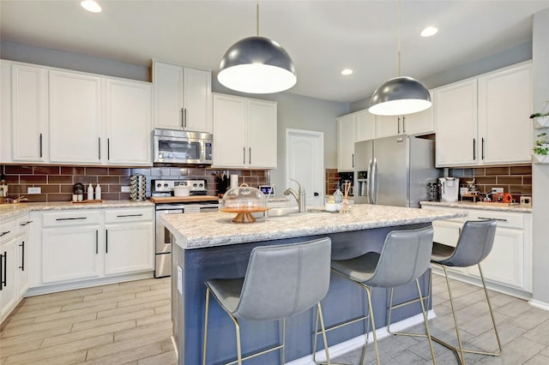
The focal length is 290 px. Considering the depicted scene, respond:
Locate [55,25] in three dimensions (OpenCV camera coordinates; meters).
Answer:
(-2.21, -1.59, 2.92)

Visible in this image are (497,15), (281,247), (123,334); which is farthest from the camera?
(497,15)

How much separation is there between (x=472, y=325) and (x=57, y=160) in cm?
438

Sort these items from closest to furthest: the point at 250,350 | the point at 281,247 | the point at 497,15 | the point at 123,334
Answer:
the point at 281,247 < the point at 250,350 < the point at 123,334 < the point at 497,15

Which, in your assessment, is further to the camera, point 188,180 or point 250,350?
point 188,180

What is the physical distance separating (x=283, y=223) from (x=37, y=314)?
8.14 feet

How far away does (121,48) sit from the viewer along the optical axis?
3414mm

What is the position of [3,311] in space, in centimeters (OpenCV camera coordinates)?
(-216, 103, 230)

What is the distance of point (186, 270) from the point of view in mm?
1509

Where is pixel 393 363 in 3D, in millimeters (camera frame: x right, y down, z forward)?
(768, 1173, 1870)

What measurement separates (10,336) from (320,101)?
16.7 feet

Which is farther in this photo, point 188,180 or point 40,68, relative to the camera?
point 188,180

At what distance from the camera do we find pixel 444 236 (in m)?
3.52

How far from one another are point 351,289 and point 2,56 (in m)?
4.37

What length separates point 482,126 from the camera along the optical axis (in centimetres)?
337

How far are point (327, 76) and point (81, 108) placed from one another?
128 inches

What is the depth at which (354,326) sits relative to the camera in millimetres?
2086

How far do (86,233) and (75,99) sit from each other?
154 cm

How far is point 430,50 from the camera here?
11.3 ft

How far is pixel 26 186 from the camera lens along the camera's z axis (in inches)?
133

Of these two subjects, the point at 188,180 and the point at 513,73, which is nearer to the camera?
the point at 513,73

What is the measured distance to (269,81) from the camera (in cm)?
194

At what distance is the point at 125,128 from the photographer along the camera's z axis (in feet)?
11.7
